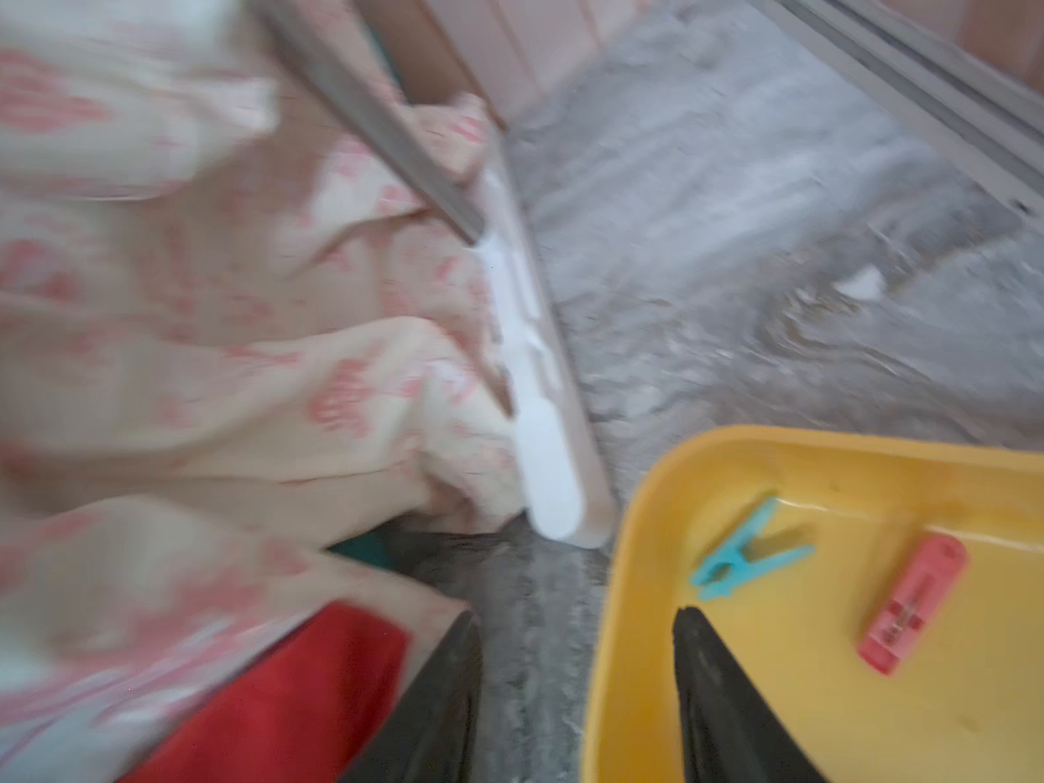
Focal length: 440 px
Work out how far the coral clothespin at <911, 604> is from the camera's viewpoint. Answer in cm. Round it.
It's about 18 cm away.
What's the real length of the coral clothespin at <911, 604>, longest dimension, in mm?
Approximately 61 mm.
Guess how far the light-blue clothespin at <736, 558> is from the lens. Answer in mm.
It's about 214 mm away.
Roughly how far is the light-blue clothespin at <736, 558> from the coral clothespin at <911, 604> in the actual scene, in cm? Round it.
They're about 7 cm apart.
